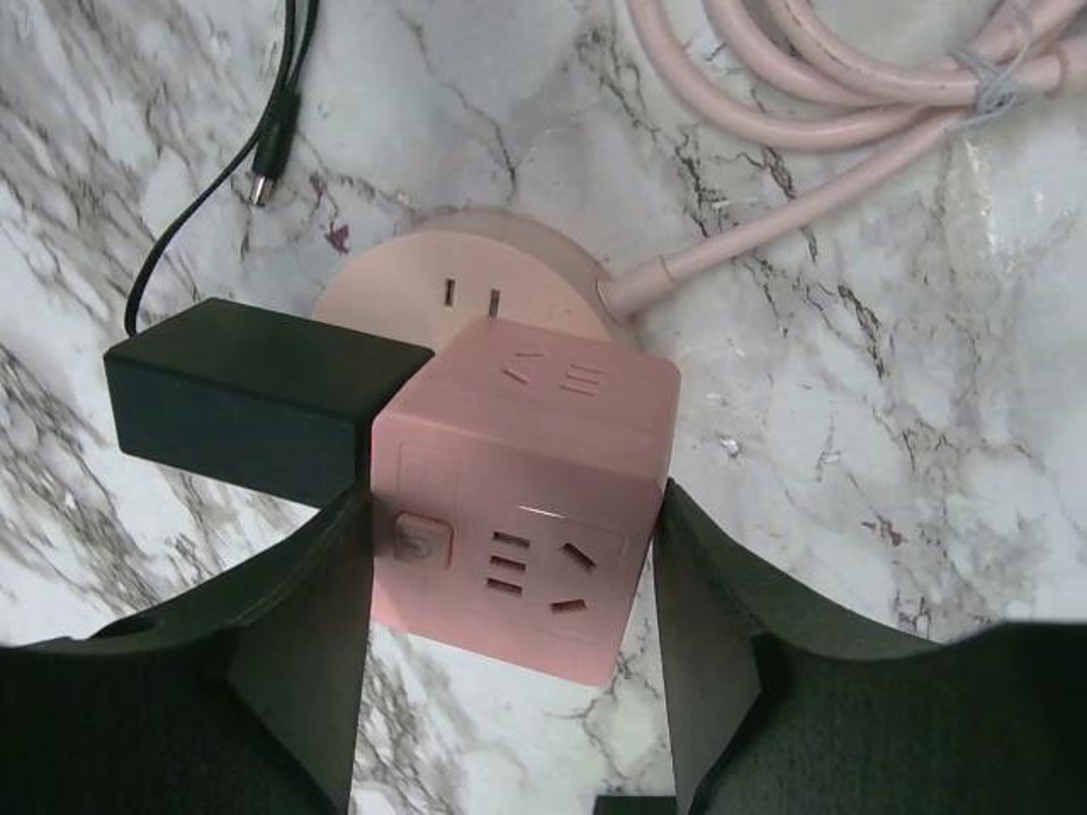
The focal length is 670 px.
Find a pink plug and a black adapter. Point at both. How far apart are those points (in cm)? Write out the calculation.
Pink plug: pixel (522, 450), depth ≈ 12.6 cm
Black adapter: pixel (250, 398), depth ≈ 15.5 cm
Difference across the image ≈ 6.5 cm
Depth difference = 15.5 - 12.6 = 2.9 cm
Straight-line distance = √(difference across the image² + depth difference²) = √(6.5² + 2.9²) = 7.1 cm
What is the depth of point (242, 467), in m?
0.164
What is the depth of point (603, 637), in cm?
13.9
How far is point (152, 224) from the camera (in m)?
0.225
